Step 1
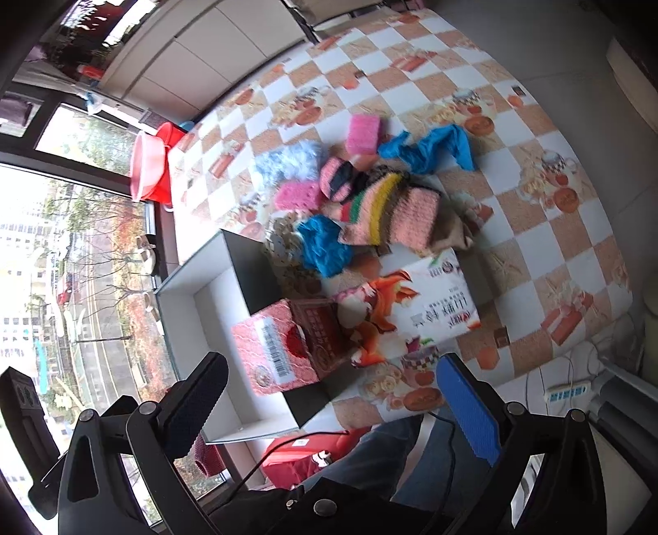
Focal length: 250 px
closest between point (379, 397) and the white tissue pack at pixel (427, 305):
The white tissue pack at pixel (427, 305)
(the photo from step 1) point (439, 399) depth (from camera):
29.3 centimetres
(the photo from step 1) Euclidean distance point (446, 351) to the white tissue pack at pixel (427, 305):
9.3 centimetres
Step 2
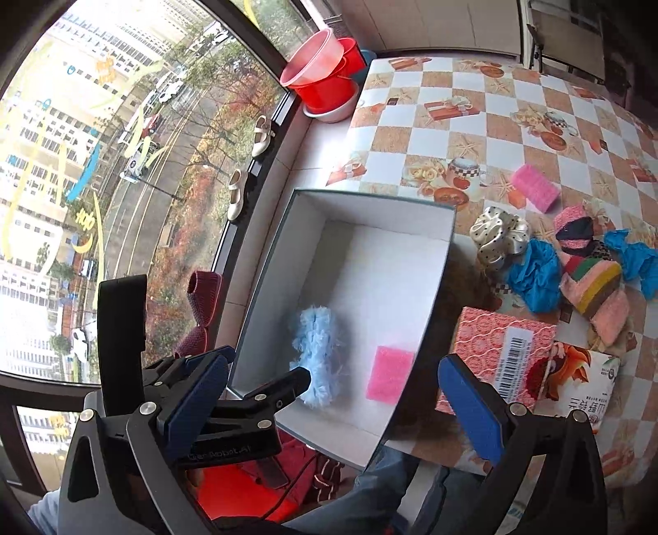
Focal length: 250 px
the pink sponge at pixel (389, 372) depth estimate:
28.6 centimetres
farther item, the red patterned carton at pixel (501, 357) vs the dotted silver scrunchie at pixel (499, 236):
The dotted silver scrunchie
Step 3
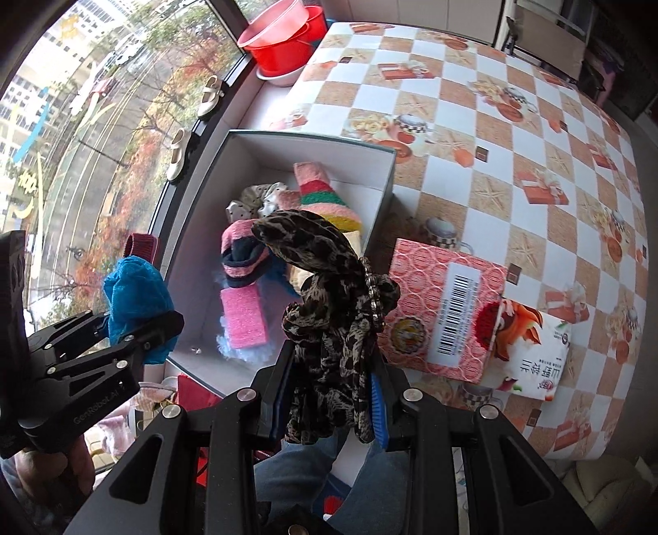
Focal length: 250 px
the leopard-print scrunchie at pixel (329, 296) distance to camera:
9.8 centimetres
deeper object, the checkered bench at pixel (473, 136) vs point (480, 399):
The checkered bench at pixel (473, 136)
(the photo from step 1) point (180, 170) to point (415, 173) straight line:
56.2 centimetres
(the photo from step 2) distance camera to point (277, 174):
116.7 centimetres
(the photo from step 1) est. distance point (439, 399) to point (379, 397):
8.3 centimetres
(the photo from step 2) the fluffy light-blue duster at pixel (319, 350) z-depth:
31.0 centimetres
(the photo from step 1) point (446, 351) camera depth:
29.6 centimetres
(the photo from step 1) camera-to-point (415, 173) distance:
29.3 centimetres
